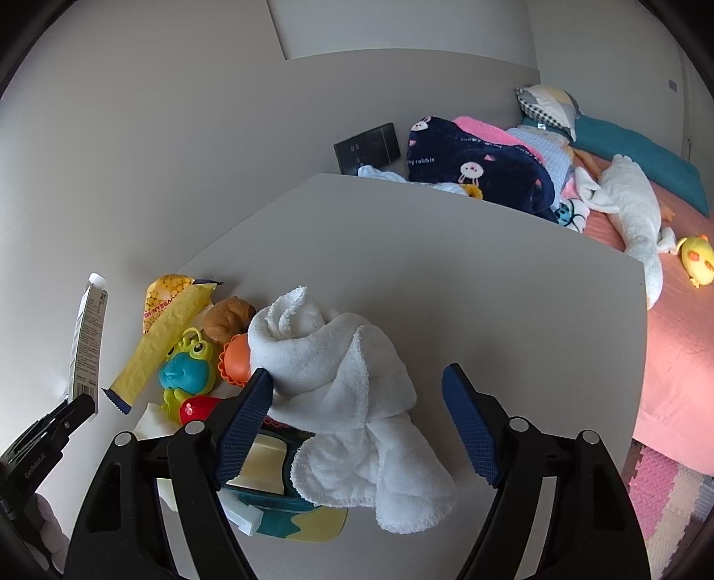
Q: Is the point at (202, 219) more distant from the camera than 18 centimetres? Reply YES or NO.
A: YES
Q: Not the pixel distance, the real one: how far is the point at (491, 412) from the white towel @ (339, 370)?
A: About 6.2 centimetres
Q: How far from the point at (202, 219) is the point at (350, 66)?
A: About 38.4 centimetres
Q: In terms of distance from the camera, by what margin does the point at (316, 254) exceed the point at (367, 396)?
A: About 16.2 centimetres
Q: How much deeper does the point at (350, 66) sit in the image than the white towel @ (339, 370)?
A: About 26.3 centimetres
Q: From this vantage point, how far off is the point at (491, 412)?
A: About 8.0 centimetres
